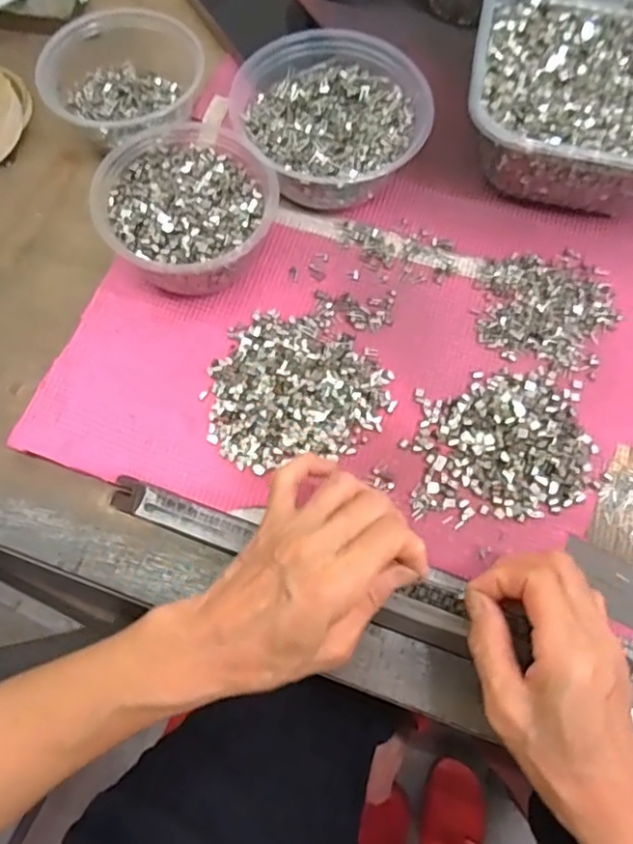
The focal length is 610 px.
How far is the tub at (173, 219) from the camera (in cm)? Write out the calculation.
Edge pixels: (89, 208), (277, 208)
True size ≈ 12.9 cm
Apparent size = 277 - 89 = 188 px
Distance from the camera = focal length · true size / apparent size = 610 · 12.9 / 188 = 41.9 cm
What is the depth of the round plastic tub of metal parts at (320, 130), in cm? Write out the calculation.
Edge pixels: (229, 117), (434, 117)
True size ≈ 15.1 cm
Apparent size = 434 - 229 = 205 px
Distance from the camera = focal length · true size / apparent size = 610 · 15.1 / 205 = 44.9 cm
